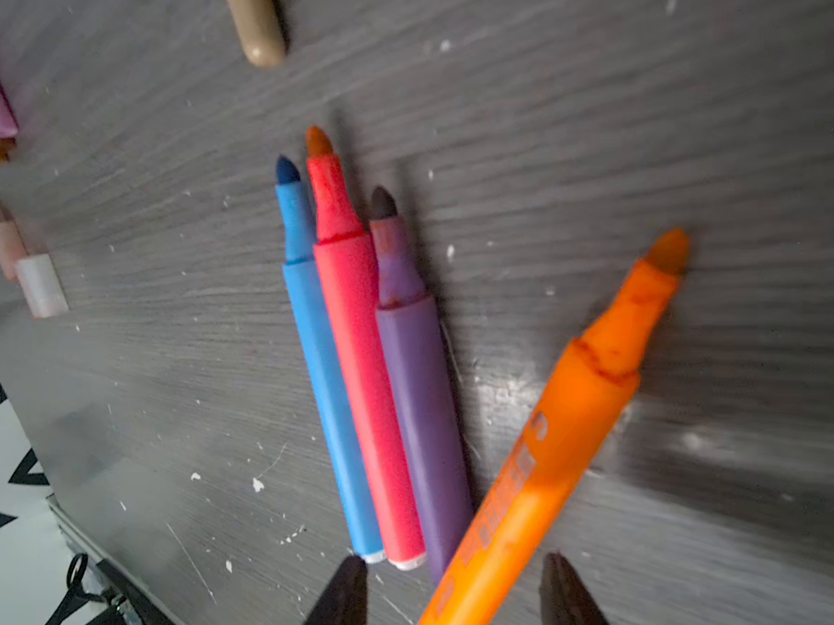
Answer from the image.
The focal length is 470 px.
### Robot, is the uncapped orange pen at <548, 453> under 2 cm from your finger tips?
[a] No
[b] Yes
a

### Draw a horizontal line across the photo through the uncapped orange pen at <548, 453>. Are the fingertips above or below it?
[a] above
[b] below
b

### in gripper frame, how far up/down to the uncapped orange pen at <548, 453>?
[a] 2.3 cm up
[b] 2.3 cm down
a

